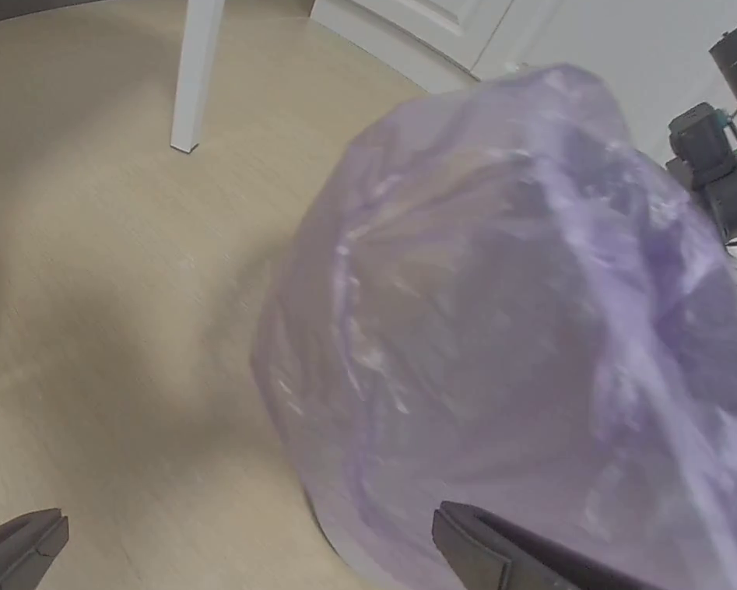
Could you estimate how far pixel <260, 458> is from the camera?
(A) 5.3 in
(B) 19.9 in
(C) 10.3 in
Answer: (C)
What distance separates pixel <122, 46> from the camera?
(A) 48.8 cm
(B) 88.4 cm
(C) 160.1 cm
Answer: (A)
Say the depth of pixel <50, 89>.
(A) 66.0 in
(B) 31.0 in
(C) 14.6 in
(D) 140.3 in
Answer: (C)
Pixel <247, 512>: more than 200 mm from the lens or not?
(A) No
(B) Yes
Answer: (B)
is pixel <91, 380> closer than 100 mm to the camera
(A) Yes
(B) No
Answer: (B)
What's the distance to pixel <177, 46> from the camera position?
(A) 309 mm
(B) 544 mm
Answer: (B)
